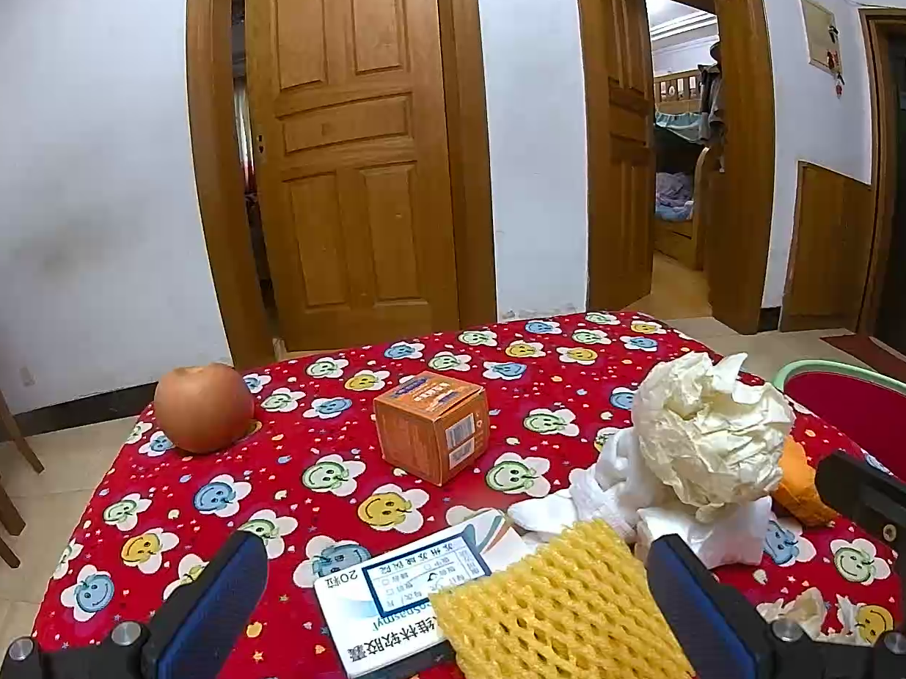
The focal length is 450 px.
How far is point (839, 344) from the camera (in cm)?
173.2
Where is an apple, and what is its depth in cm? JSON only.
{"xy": [203, 408], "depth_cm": 27.7}
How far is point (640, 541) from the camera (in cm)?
17.9
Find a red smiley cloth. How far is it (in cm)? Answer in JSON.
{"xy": [291, 478], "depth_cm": 26.1}
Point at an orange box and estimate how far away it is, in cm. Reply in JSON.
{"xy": [430, 427], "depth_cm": 23.1}
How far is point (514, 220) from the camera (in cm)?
144.9
